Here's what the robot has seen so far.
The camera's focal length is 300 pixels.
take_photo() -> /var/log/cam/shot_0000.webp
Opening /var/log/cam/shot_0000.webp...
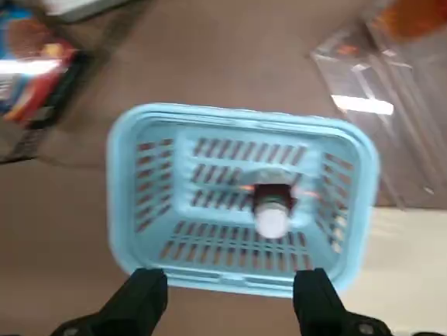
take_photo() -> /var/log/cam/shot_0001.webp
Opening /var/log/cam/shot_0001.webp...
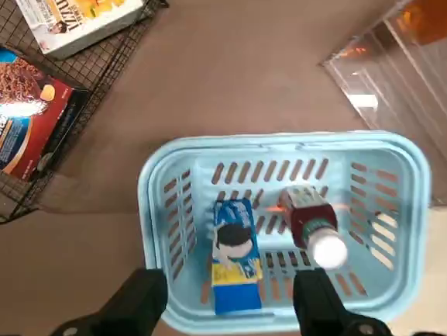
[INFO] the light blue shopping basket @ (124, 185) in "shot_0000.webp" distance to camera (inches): 15
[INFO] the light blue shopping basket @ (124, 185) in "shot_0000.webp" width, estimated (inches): 13
